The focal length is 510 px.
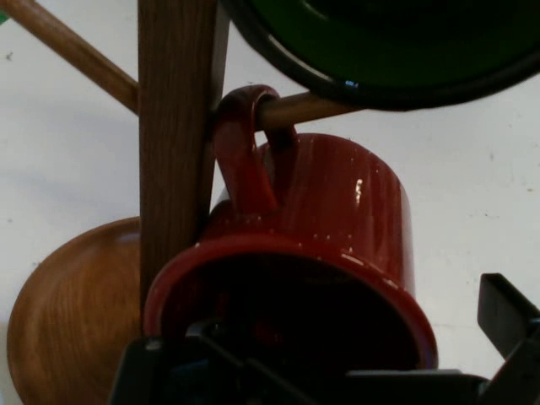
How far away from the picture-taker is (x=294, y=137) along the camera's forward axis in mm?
209

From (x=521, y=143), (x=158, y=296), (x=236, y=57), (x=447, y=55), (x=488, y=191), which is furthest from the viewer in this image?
(x=236, y=57)

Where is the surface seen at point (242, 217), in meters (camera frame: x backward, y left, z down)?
(-0.169, 0.009, 0.005)

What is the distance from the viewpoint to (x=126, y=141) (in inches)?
15.75

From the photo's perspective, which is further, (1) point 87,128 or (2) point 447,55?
(1) point 87,128

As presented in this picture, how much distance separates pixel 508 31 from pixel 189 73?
88 millimetres

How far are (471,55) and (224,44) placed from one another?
0.079 metres

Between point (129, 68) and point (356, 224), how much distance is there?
38.5 cm

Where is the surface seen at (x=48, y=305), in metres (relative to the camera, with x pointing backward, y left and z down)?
(-0.256, 0.110, 0.051)

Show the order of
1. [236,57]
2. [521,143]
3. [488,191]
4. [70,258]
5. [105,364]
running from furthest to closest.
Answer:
[236,57]
[521,143]
[488,191]
[70,258]
[105,364]

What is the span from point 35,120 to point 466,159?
36.2cm

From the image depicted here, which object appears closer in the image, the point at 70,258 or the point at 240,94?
the point at 240,94

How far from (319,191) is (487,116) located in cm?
40.6

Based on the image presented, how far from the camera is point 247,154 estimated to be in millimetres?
163

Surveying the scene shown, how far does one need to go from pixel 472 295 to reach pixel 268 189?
8.52 inches

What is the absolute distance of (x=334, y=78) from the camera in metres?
0.115

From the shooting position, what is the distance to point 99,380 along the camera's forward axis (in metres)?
0.233

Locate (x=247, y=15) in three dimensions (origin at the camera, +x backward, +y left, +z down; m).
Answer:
(-0.110, 0.005, -0.040)

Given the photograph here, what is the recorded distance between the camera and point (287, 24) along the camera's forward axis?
0.375 feet

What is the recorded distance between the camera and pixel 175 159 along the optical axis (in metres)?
0.177

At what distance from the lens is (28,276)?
0.953ft

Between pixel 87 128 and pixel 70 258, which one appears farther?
pixel 87 128

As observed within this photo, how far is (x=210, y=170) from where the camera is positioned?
0.612 ft
